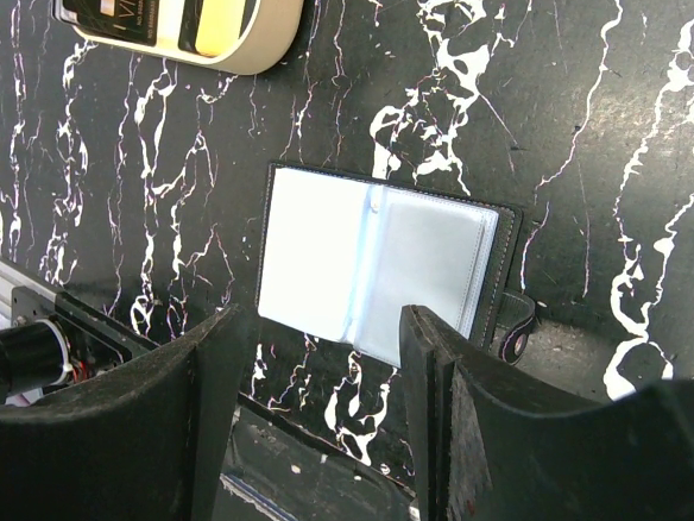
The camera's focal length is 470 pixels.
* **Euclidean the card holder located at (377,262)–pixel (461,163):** 7.1 cm
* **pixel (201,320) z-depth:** 35.8 cm
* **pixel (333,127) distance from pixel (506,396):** 23.0 cm
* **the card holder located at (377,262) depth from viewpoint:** 26.7 cm
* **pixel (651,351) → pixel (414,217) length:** 12.8 cm
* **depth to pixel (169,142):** 35.3 cm
